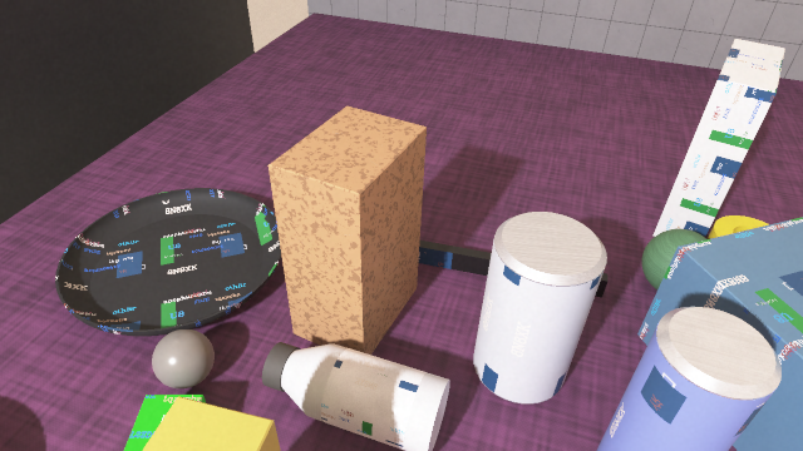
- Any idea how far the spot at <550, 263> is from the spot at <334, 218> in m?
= 0.127
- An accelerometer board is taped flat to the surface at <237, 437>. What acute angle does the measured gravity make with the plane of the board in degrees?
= 90
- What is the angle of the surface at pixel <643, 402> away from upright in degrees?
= 0
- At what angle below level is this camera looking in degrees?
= 39
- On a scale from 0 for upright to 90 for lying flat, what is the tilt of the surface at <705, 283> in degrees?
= 0
